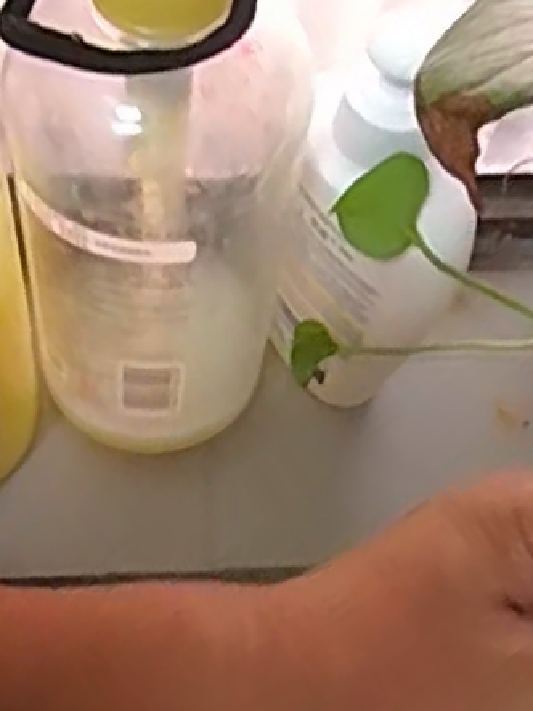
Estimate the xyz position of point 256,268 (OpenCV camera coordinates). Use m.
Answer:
(-0.004, -0.032, 0.388)

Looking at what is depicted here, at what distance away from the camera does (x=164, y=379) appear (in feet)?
1.18

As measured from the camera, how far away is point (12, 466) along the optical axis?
40.1 cm

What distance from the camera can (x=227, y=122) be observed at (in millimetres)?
355

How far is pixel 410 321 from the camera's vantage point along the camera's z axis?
36.5 cm

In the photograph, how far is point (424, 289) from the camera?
354mm

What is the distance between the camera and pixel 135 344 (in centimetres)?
34.3

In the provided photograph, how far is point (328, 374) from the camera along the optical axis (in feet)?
1.37

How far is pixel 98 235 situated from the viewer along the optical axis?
292mm

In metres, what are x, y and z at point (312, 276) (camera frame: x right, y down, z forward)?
(0.016, -0.028, 0.379)

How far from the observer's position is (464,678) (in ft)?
0.81
